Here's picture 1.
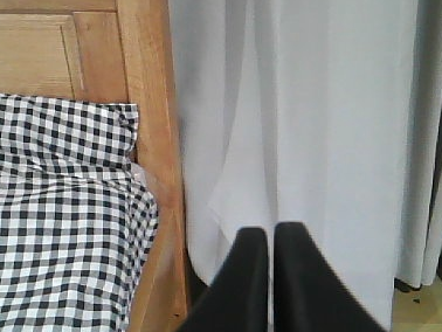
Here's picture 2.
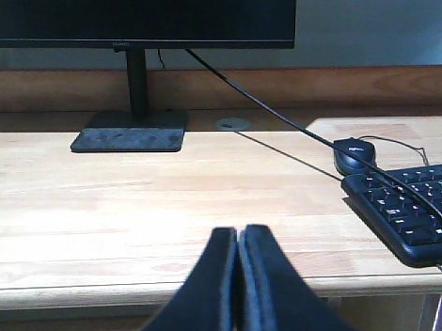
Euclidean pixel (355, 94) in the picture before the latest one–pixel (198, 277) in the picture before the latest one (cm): 48
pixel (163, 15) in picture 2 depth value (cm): 70
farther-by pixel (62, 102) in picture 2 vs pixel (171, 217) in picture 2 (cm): 34
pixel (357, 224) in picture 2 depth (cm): 55
